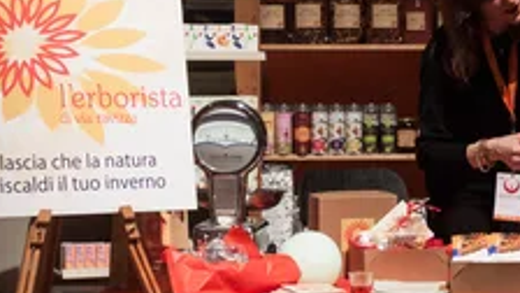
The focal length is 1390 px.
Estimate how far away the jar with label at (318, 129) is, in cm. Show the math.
Edges: (320, 103), (320, 155)
Physical size ~ 21.5 cm
Size in pixels = 155 - 103 = 52 px
Depth = focal length * physical size / size in pixels = 1390 * 21.5 / 52 = 574.7 cm
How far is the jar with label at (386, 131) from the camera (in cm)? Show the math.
Edges: (388, 102), (388, 153)
Physical size ~ 21.8 cm
Size in pixels = 153 - 102 = 51 px
Depth = focal length * physical size / size in pixels = 1390 * 21.8 / 51 = 594.2 cm
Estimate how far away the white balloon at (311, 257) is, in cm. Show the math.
Edges: (278, 252), (341, 252)
Physical size ~ 15.2 cm
Size in pixels = 341 - 278 = 63 px
Depth = focal length * physical size / size in pixels = 1390 * 15.2 / 63 = 335.4 cm
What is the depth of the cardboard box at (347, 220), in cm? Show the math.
Edges: (308, 201), (397, 201)
Physical size ~ 24.4 cm
Size in pixels = 397 - 308 = 89 px
Depth = focal length * physical size / size in pixels = 1390 * 24.4 / 89 = 381.1 cm
